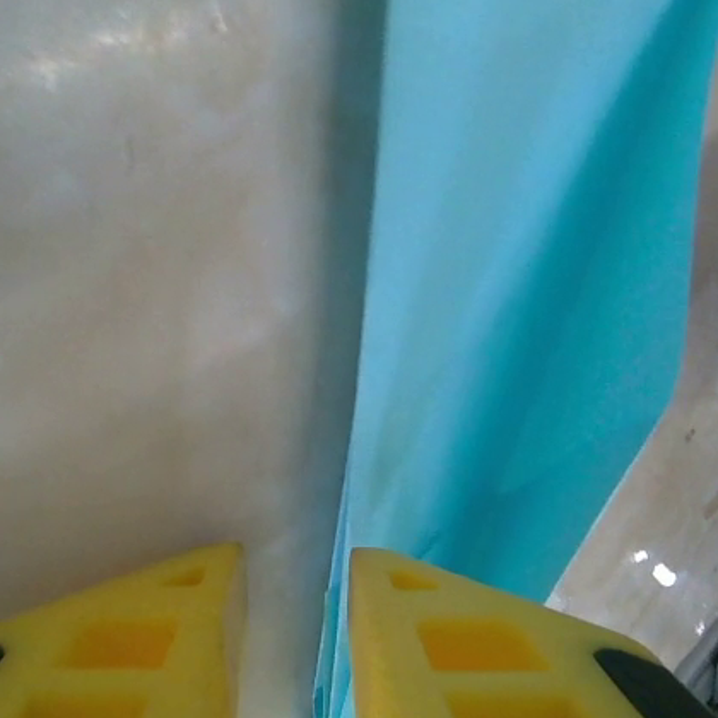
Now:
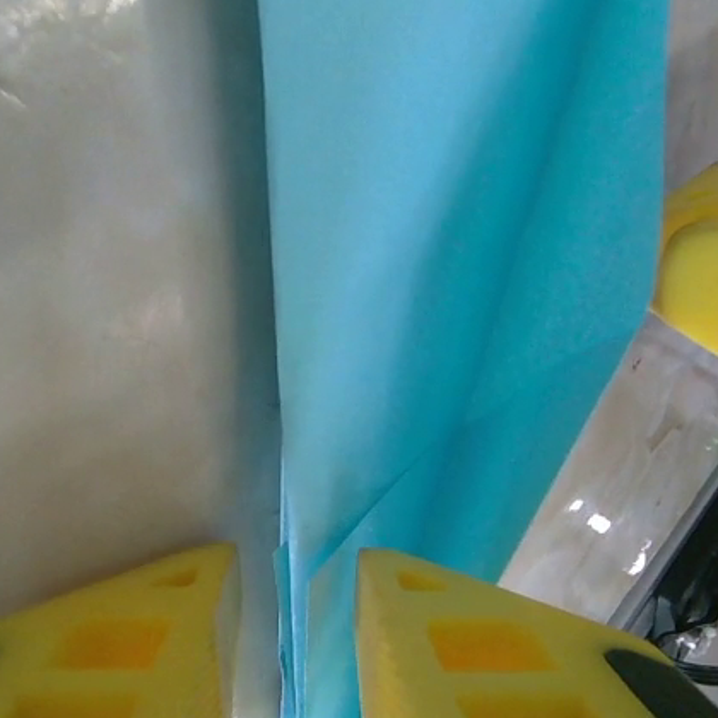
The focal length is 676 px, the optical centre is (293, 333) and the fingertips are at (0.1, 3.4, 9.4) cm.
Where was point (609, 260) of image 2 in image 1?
[636, 355]
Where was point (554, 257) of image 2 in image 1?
[589, 349]
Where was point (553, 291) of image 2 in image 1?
[586, 378]
